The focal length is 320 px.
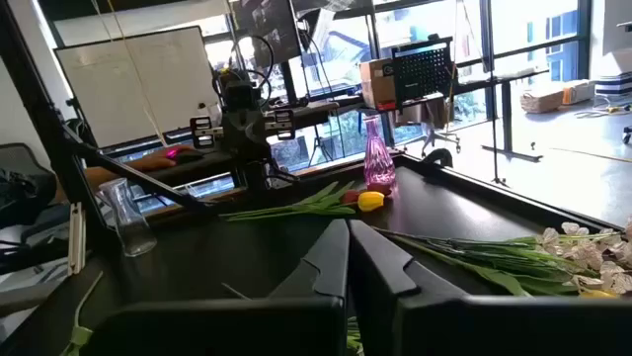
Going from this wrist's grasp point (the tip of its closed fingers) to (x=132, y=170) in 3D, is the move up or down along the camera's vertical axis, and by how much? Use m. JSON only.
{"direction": "up", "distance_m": 0.036}

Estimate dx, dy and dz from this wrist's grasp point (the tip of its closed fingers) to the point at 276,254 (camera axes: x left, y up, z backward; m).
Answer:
(0.083, -0.101, -0.395)

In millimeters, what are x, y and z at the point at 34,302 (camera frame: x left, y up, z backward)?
(474, -202, -521)

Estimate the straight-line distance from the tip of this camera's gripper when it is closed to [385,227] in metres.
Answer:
0.42

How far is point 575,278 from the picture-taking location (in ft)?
0.89

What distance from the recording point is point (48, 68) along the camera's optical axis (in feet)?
9.16

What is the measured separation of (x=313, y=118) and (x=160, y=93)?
7.506 feet

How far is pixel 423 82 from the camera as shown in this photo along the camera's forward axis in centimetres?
237.4

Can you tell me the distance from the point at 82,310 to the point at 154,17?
3257 millimetres

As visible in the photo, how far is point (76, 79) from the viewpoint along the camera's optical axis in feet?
8.84

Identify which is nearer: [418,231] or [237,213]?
[418,231]

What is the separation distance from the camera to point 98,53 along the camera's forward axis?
8.848ft

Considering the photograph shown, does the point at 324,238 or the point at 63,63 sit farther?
the point at 63,63

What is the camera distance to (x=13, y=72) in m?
0.58

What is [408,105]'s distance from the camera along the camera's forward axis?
7.962 ft

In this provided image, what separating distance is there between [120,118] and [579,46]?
5534 mm

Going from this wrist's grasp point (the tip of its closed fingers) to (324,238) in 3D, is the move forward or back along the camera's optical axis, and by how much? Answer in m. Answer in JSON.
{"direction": "back", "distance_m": 0.022}

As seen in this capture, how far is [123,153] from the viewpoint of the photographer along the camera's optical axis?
2926 mm

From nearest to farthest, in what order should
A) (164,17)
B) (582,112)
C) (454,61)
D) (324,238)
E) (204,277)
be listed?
(324,238) → (204,277) → (454,61) → (164,17) → (582,112)

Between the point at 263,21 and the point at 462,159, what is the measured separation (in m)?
2.58

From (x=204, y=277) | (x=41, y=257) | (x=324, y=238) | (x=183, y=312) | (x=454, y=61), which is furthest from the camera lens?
(x=454, y=61)

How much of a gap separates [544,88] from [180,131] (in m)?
4.44

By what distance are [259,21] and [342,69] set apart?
229.7cm

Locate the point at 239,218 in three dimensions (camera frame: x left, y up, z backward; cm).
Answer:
(17.6, -8.3, -67.7)

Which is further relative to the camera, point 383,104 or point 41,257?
point 383,104

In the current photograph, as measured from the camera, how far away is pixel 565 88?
4.11 metres

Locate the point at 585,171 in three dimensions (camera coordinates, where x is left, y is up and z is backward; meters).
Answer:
(-2.028, 0.055, -2.458)
